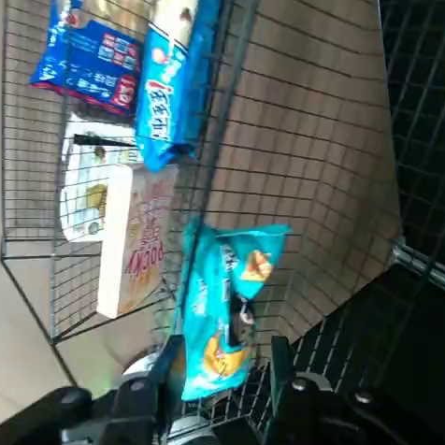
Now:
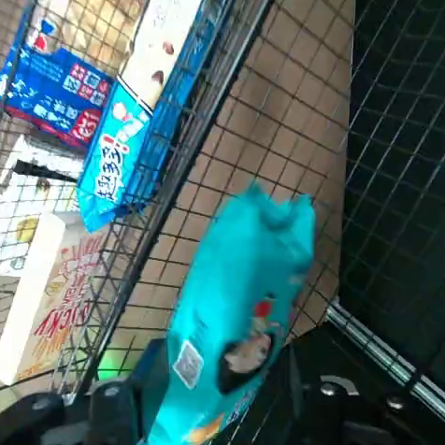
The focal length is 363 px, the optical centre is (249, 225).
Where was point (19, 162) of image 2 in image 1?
[76, 136]
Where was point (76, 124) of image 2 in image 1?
[116, 92]
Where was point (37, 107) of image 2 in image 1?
[80, 81]
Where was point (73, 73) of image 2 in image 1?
[104, 42]
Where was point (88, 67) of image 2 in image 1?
[116, 34]
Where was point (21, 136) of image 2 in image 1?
[73, 113]
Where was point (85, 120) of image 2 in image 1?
[123, 86]
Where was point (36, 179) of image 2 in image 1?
[94, 147]
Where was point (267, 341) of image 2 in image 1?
moved
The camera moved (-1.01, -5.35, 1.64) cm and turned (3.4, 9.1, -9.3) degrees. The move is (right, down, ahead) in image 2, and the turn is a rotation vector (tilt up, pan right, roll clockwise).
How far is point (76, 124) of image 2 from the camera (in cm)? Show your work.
In image 1: (116, 92)
Lens distortion: small
Without the rotation = (116, 92) rotated by (-3.4, -9.1, 9.3) degrees = (74, 82)
Parallax in y = 82 − 124 = -42 px
Pixels from centre = 82 − 225 = -143 px
Depth = (focal length × move down − pixels from centre × move ahead) / parallax = (363 × (-5.35) − (-143) × 1.64) / (-42) = (-1942.05 − (-234.52)) / (-42) = -1707.53 / (-42) = 40.7 cm
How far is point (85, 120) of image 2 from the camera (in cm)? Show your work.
In image 1: (123, 86)
Lens distortion: small
Without the rotation = (123, 86) rotated by (-3.4, -9.1, 9.3) degrees = (82, 78)
Parallax in y = 78 − 120 = -42 px
Pixels from centre = 78 − 225 = -147 px
Depth = (focal length × move down − pixels from centre × move ahead) / parallax = (363 × (-5.35) − (-147) × 1.64) / (-42) = (-1942.05 − (-241.08)) / (-42) = -1700.97 / (-42) = 40.5 cm
